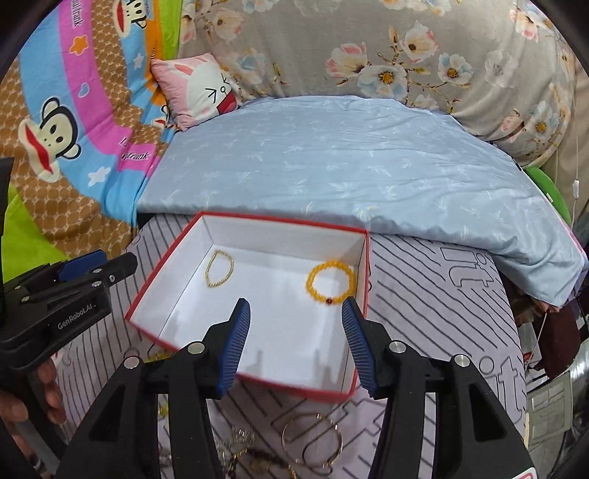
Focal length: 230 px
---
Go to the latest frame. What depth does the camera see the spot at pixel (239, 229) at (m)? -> 0.304 m.
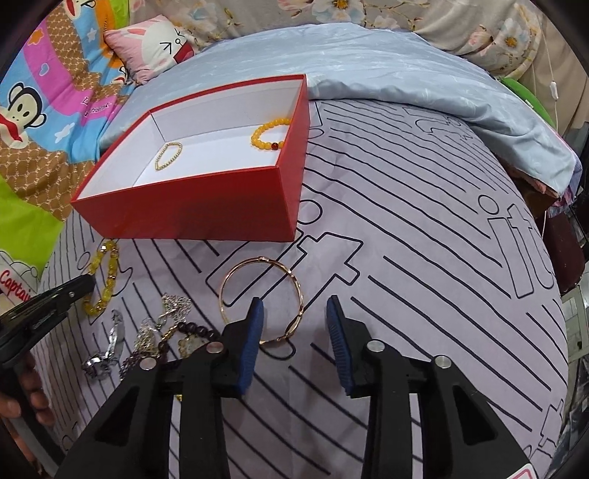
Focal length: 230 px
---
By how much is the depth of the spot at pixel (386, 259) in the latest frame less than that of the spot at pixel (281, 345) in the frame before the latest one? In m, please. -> 0.082 m.
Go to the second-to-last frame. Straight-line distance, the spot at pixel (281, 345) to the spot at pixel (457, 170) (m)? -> 0.551 m.
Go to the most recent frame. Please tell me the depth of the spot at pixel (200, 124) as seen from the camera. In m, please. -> 0.259 m.
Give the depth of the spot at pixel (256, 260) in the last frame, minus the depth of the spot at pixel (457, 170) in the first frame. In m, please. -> -0.280 m.
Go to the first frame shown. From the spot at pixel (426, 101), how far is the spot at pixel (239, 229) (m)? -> 1.010 m.
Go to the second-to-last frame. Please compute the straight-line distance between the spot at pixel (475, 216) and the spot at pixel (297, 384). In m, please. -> 0.401 m.
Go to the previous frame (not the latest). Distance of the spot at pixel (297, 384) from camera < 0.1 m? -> Nope.
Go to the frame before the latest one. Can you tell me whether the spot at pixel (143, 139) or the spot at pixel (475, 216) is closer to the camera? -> The spot at pixel (475, 216).
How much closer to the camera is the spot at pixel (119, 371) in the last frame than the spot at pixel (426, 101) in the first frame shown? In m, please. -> 0.619 m.
